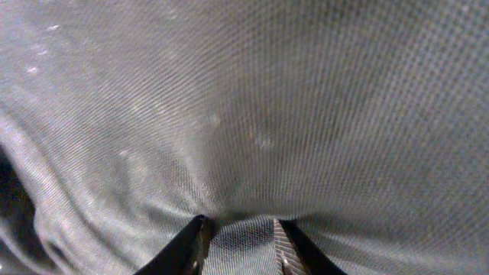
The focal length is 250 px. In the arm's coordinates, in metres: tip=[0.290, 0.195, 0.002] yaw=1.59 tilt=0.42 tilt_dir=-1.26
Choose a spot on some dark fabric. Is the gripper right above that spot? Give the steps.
Dark fabric: at (263, 111)
Going straight down, the gripper lands at: (247, 216)
Error right in the image ≈ 0.004 m
Error up in the image ≈ 0.046 m
Image right, in the arm's axes = (cos(yaw), sin(yaw)) = (cos(1.59), sin(1.59)) = (-0.019, 1.000)
Image up, in the arm's axes = (-sin(yaw), cos(yaw)) = (-1.000, -0.019)
Move = error right × image right + error up × image up = 0.004 × (-0.019, 1.000) + 0.046 × (-1.000, -0.019) = (-0.046, 0.003) m
Goal = tip + move = (0.290, 0.195) + (-0.046, 0.003) = (0.244, 0.198) m
Length of the move = √((-0.046)² + 0.003²) = 0.046 m
Lined up (within 0.02 m)? 0.046 ≥ 0.02, so no
